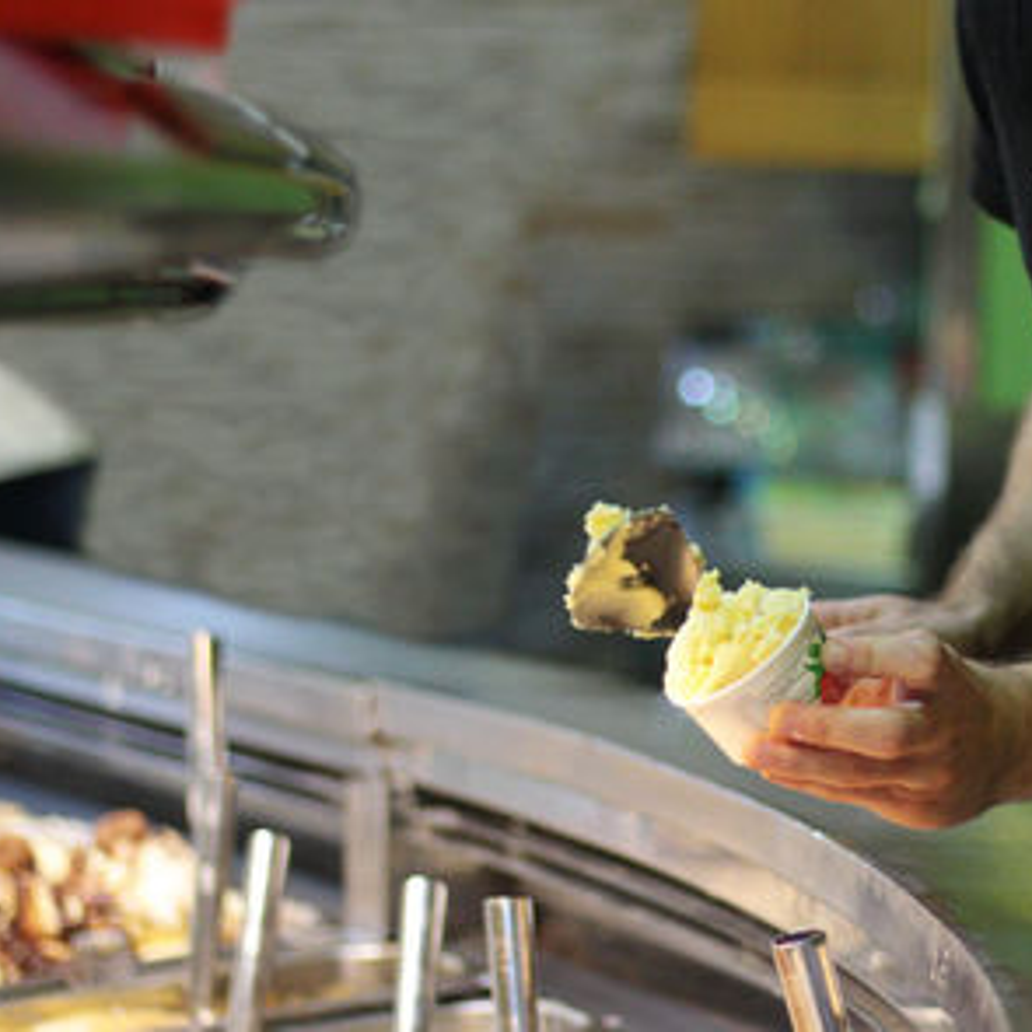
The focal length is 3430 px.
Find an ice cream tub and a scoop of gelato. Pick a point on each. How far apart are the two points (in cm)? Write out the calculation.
Ice cream tub: pixel (757, 690), depth ≈ 156.0 cm
Scoop of gelato: pixel (729, 634), depth ≈ 158.3 cm
Difference in the image plane ≈ 2.8 cm
Depth difference = 158.3 − 156.0 = 2.3 cm
Straight-line distance = √(difference in the image plane² + depth difference²) = √(2.8² + 2.3²) = 3.6 cm
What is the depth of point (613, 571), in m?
1.628
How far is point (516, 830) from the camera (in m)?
2.182
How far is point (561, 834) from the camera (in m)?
2.148
